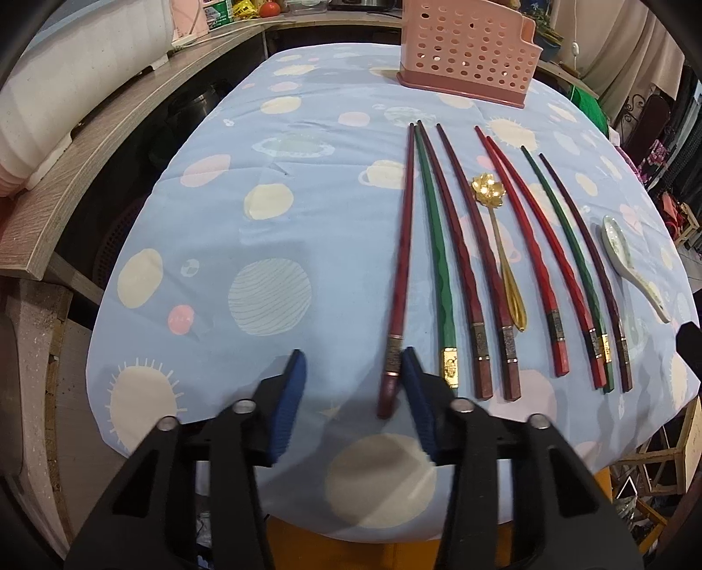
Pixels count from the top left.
what depth is the spot at 539,404 at
(A) 0.029 meters (B) 0.110 meters (C) 0.056 meters (D) 0.015 meters
Answer: (B)
the depth at the spot at 390,206?
(A) 0.077 meters (B) 0.169 meters
Answer: (B)
does the spot at 321,91 sit closer to the lens than the spot at 504,290 does
(A) Yes (B) No
Answer: (B)
The spot at 235,266 — depth?
(A) 0.047 meters (B) 0.102 meters (C) 0.150 meters (D) 0.069 meters
Answer: (C)
Depth of the spot at 345,113 from the viewer?
(A) 0.226 meters (B) 0.488 meters
Answer: (A)
In this picture, how far from the camera is the spot at 495,85?
(A) 0.242 meters (B) 0.113 meters
Answer: (A)
